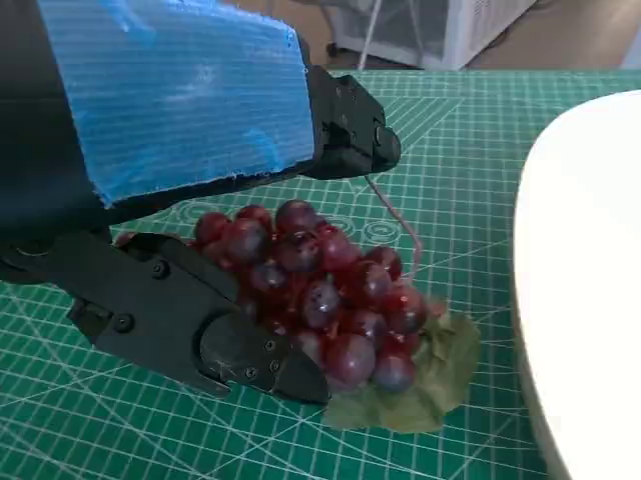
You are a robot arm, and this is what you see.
How far does the thin stem at [396, 215] sit from the spot at pixel [561, 118]? I need it in centimetres. Format: JSON -> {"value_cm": 9.4}
How far is the thin stem at [396, 215] from where the picture was taken? I need it in centimetres. Format: JSON -> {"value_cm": 23.2}
Where along the depth axis is the green leaf at [426, 385], counting from the camera? I need it in centimetres. Format: JSON -> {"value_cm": 15.3}
From this vantage point, how far off is the spot at pixel [521, 441]? I need it in centimetres. Format: JSON -> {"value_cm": 14.9}
The spot at pixel [276, 281] is how far from the camera? I need it in centimetres. Format: JSON -> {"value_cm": 13.2}
From the camera, how far is the spot at pixel [513, 154]? I need it in centimetres. Format: JSON -> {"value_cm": 25.3}
